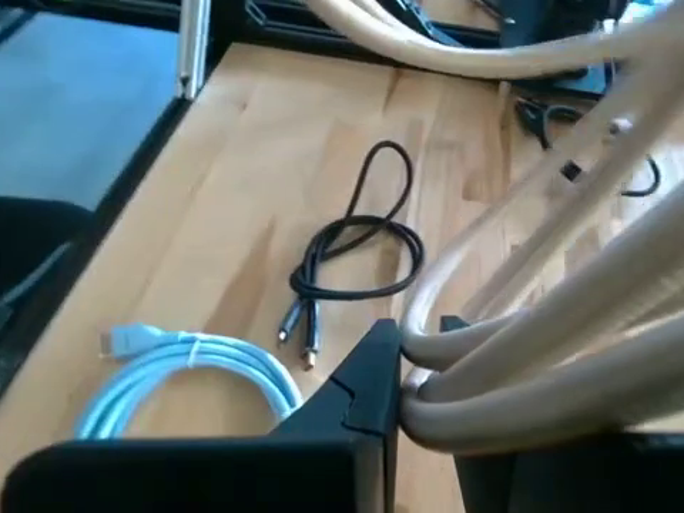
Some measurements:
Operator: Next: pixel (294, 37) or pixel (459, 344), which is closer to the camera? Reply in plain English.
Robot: Going with pixel (459, 344).
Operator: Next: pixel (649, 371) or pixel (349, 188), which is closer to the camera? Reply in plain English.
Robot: Going with pixel (649, 371).
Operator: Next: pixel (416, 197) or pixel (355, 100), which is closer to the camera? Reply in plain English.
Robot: Going with pixel (416, 197).
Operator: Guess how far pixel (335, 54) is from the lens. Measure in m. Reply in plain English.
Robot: Maybe 0.518 m.
